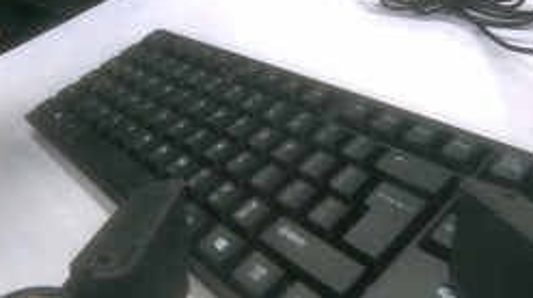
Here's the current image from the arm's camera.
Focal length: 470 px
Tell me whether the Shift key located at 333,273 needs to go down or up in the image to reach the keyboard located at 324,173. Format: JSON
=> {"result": "up"}
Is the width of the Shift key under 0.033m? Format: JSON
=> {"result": true}
